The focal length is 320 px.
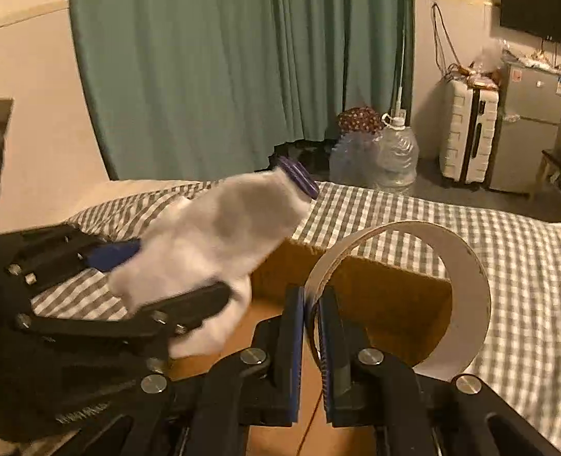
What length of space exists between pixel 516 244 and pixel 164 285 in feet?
1.500

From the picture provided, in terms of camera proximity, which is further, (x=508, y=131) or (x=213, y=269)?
(x=508, y=131)

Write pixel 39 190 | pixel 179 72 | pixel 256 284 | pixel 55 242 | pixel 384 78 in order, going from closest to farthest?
1. pixel 55 242
2. pixel 256 284
3. pixel 39 190
4. pixel 179 72
5. pixel 384 78

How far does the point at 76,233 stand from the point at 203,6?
138.1 centimetres

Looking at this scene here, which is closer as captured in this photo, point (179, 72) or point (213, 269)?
point (213, 269)

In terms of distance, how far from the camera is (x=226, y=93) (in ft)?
4.696

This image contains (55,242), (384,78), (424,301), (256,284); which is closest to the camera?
(55,242)

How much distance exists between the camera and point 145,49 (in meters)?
0.914

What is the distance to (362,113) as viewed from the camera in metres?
2.039

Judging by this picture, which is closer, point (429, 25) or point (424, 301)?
point (424, 301)

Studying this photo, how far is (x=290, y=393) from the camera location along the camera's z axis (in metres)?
0.071

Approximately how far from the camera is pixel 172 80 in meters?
1.094

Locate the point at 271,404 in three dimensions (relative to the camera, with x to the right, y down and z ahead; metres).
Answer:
(-0.003, 0.042, 0.068)

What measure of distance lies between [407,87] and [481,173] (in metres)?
0.761

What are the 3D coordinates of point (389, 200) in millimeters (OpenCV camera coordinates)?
(182, -45, 511)

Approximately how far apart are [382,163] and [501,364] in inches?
54.39

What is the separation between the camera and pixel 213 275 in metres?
0.165

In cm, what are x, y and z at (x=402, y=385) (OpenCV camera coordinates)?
(2.9, 4.0, 6.8)

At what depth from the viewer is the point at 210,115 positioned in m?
1.367

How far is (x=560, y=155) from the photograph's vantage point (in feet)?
3.388

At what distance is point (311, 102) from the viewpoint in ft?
7.135

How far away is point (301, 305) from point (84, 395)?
86mm

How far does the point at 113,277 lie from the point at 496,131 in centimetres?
191.0
